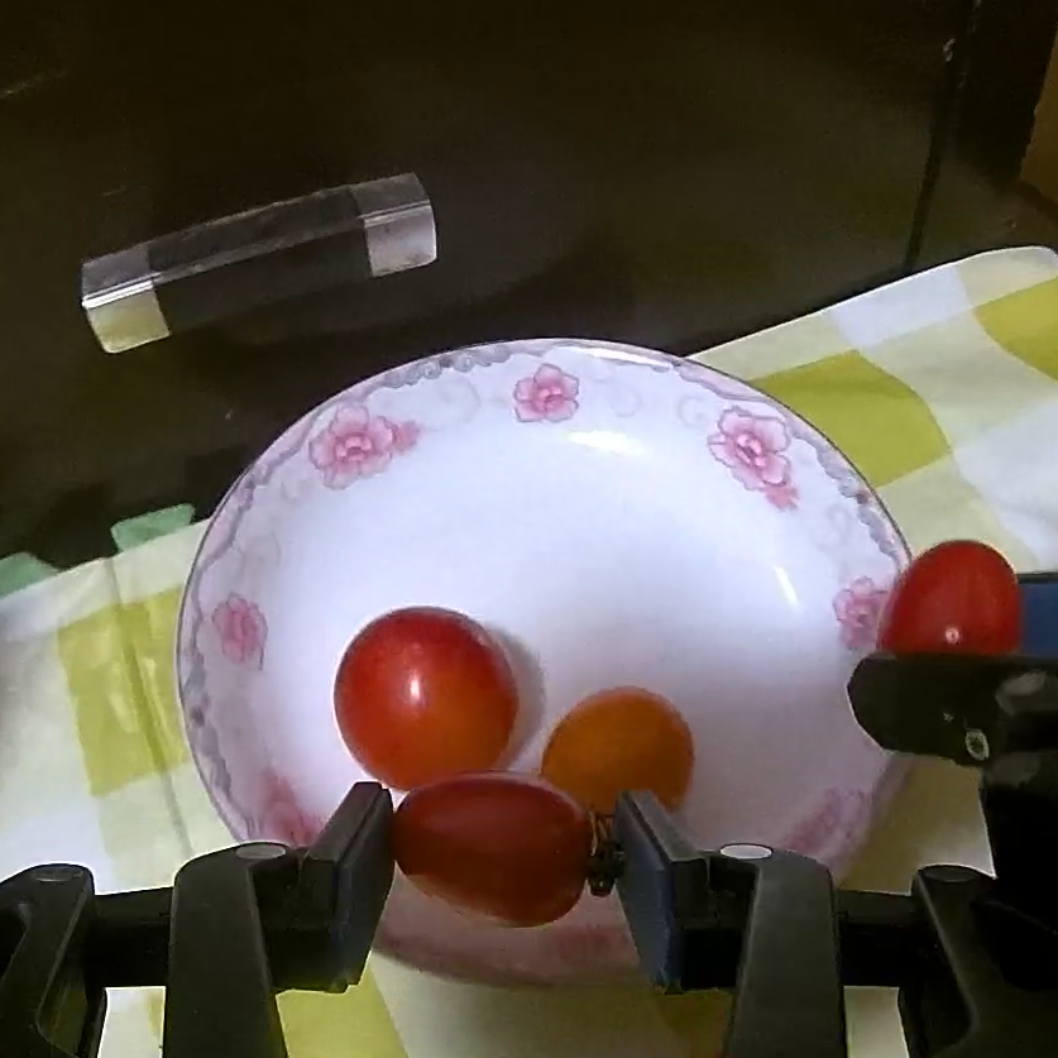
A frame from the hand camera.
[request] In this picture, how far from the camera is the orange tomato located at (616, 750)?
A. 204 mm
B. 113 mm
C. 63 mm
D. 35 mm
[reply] A.
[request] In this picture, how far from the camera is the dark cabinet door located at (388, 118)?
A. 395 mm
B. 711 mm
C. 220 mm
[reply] C.
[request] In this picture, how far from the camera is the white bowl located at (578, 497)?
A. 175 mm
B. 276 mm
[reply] B.
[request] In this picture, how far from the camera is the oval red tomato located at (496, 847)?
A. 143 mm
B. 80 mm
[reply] A.
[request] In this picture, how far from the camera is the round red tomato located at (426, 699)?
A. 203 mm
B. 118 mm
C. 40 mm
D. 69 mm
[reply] A.
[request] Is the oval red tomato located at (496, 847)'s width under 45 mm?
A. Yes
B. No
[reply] A.
